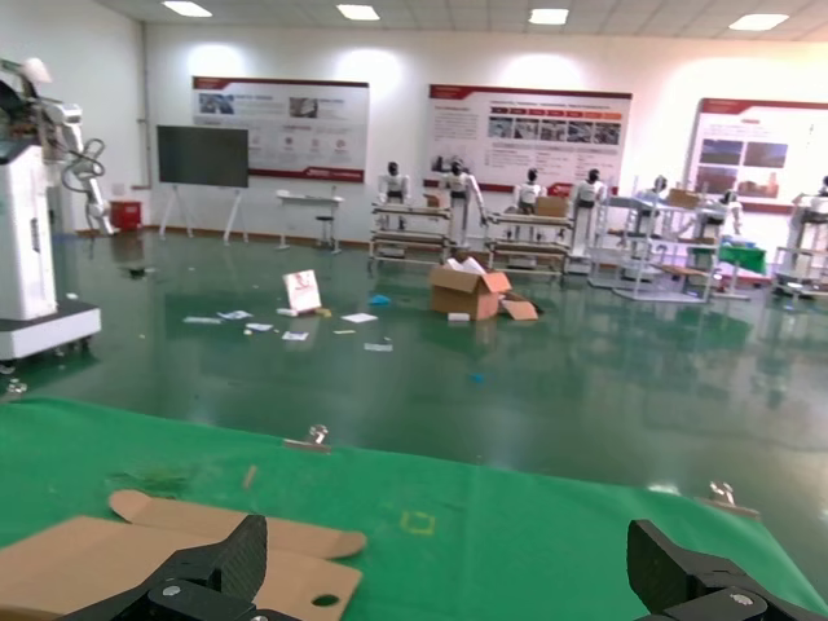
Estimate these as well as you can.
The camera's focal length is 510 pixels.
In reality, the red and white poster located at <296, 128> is 1405 mm wide.
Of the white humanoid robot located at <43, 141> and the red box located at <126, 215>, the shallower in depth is the white humanoid robot.
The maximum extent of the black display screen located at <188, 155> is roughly 1403 mm.
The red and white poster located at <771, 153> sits 6587 mm from the camera.
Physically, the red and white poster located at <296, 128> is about 2331 mm in length.
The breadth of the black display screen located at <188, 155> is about 828 mm.
